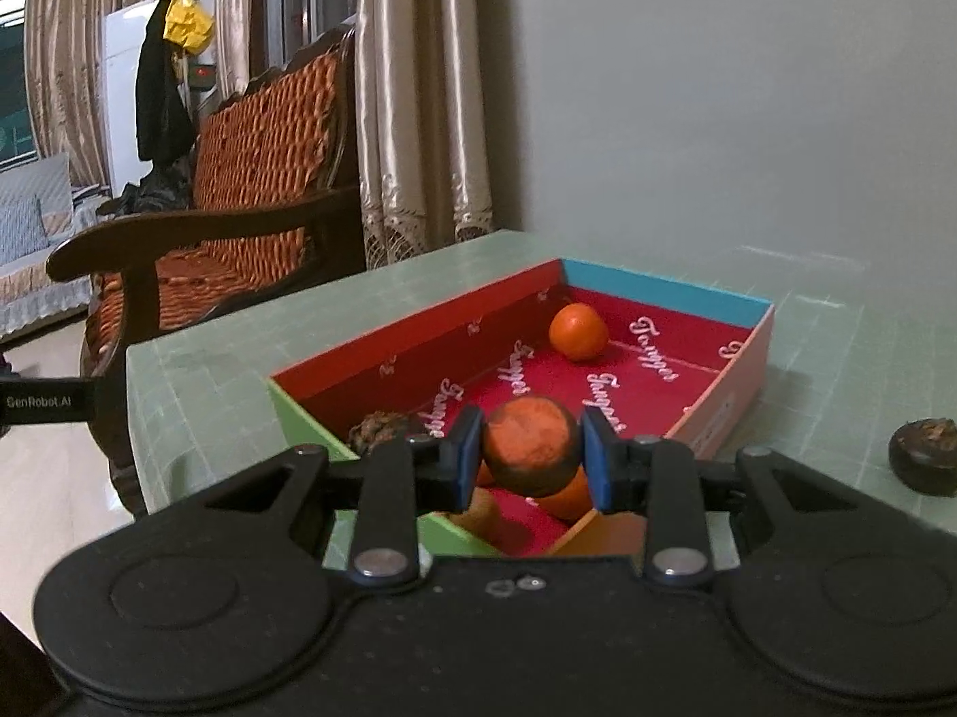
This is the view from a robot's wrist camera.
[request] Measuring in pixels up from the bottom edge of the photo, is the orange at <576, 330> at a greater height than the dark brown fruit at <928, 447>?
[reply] Yes
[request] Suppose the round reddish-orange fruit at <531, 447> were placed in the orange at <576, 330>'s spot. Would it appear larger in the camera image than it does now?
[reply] No
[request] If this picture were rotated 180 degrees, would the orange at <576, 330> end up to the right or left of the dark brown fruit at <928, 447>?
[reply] Right
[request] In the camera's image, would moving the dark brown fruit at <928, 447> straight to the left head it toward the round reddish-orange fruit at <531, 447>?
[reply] Yes
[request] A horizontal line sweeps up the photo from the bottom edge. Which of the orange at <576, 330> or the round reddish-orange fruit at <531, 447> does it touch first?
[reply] The round reddish-orange fruit
